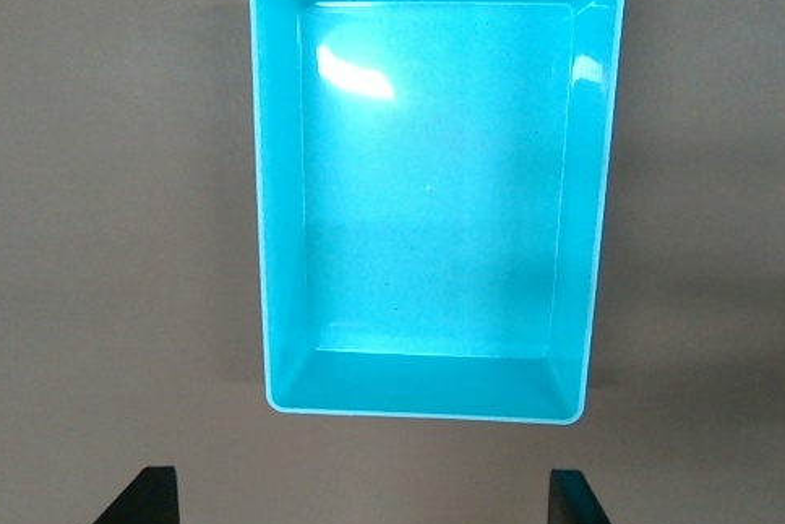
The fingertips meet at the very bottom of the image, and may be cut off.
### From the jaws, how far left or right is the blue container at (435, 98)?
3.7 centimetres right

### Compute the depth of the blue container at (435, 98) in camera coordinates.
51.4 centimetres

### Vertically, in the gripper's view, how far is the blue container at (435, 98) from the jaws' center line?
17.0 centimetres up

